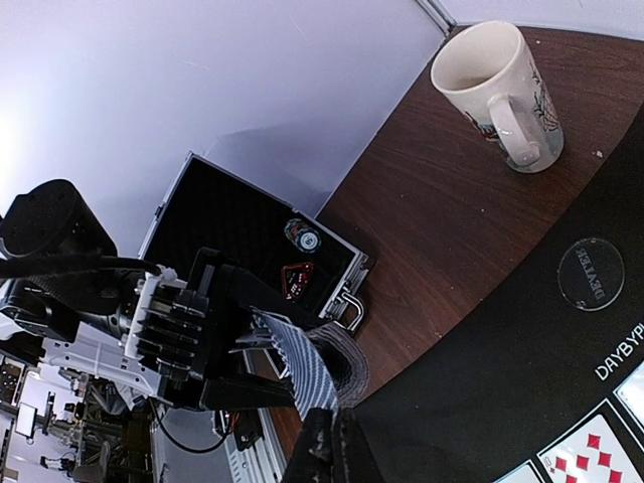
distance camera point (190, 108)
I need it in cm. Answer: Point (190, 108) sits about 49.6 centimeters away.
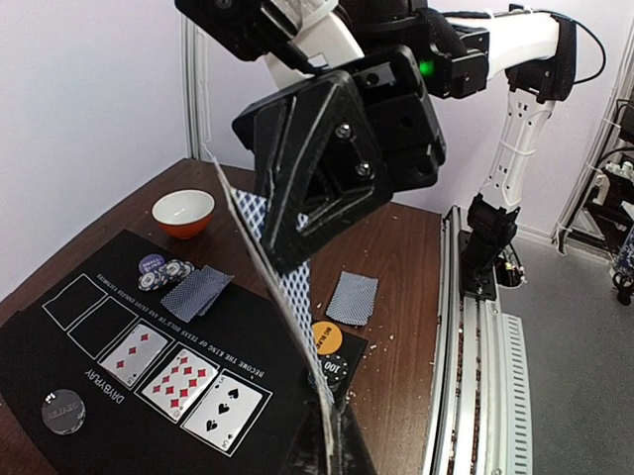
distance camera point (548, 187)
I need it in cm. Answer: Point (548, 187) sits about 65.8 centimeters away.
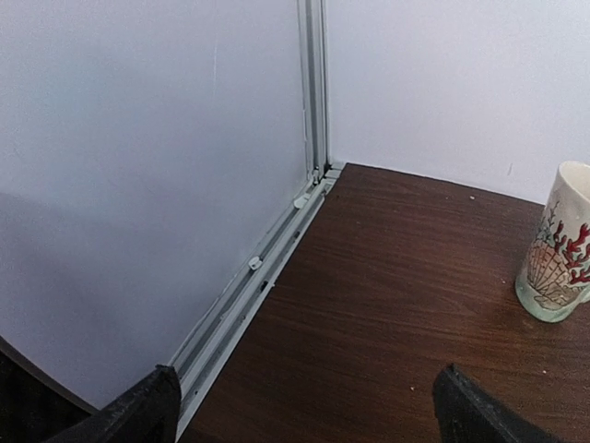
distance camera point (493, 325)
I need it in cm. Answer: Point (493, 325) sits about 24.6 centimeters away.
